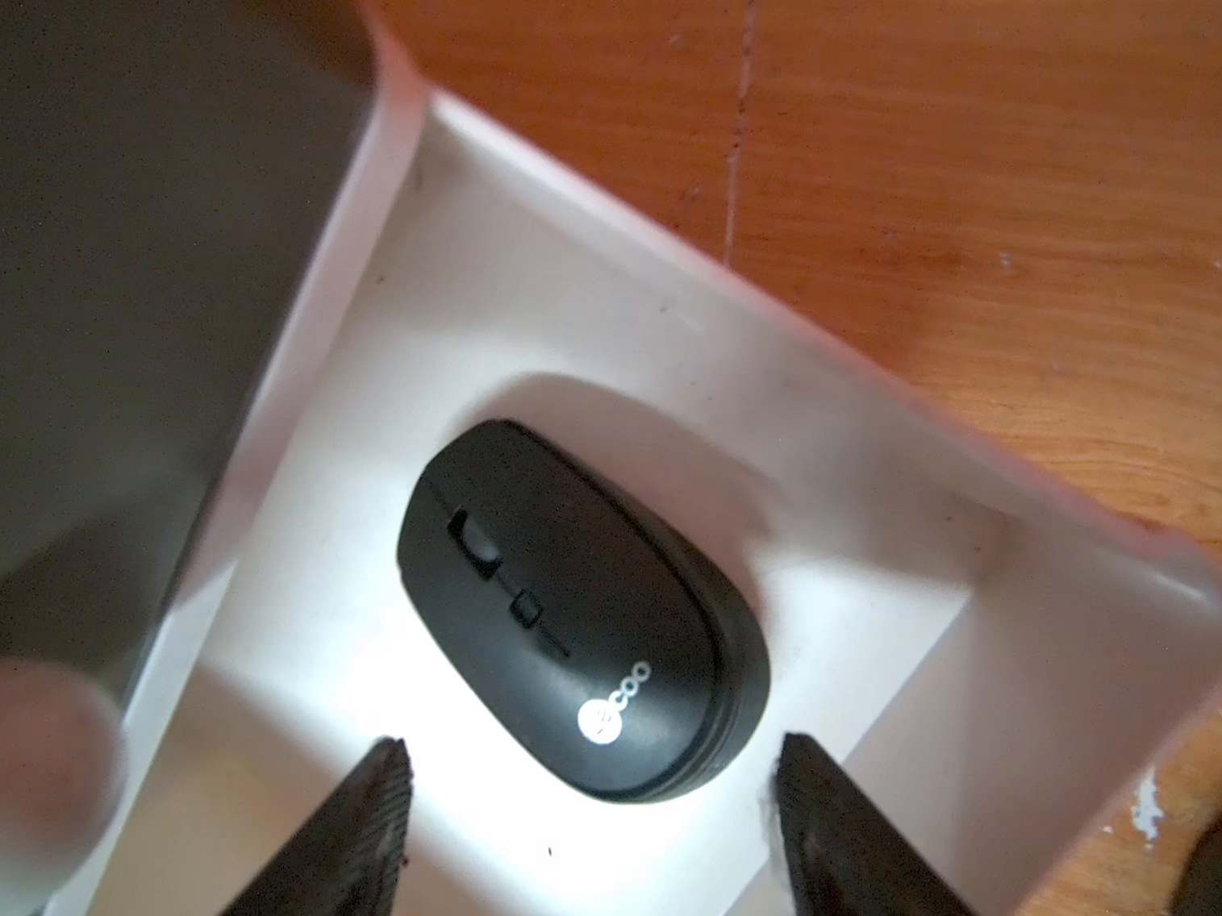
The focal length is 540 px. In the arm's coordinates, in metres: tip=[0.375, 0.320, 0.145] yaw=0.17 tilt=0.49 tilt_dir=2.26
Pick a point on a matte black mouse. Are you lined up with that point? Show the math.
Matte black mouse: pixel (599, 634)
Spot straight below the gripper: (626, 719)
Error right in the picture ≈ -0.007 m
Error up in the picture ≈ 0.015 m
Picture right, in the arm's axes = (cos(yaw), sin(yaw)) = (cos(0.17), sin(0.17)) = (0.986, 0.169)
Picture up, in the arm's axes = (-sin(yaw), cos(yaw)) = (-0.169, 0.986)
Move = error right × picture right + error up × picture up = -0.007 × (0.986, 0.169) + 0.015 × (-0.169, 0.986) = (-0.009, 0.014) m
Target = tip + move = (0.375, 0.320) + (-0.009, 0.014) = (0.366, 0.334) m
Length of the move = √((-0.009)² + 0.014²) = 0.017 m
Lined up (within 0.02 m)? 0.017 < 0.02, so yes
